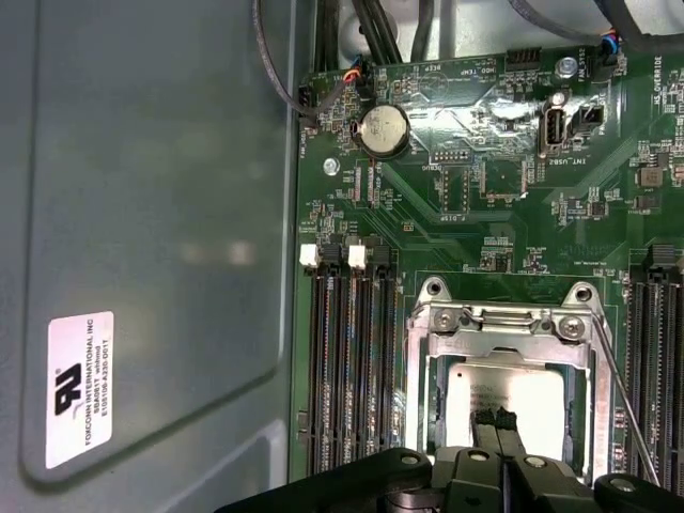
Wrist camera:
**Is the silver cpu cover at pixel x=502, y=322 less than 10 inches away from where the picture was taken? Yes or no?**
yes

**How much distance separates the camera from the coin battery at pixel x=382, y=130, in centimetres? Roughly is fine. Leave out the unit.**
17

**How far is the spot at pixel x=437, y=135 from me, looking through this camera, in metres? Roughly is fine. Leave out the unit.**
0.17

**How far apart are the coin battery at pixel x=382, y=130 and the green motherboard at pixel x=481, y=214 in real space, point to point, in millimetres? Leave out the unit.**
52

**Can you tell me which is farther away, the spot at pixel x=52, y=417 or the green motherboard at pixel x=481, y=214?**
green motherboard at pixel x=481, y=214

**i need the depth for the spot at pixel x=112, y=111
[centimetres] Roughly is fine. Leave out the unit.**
10

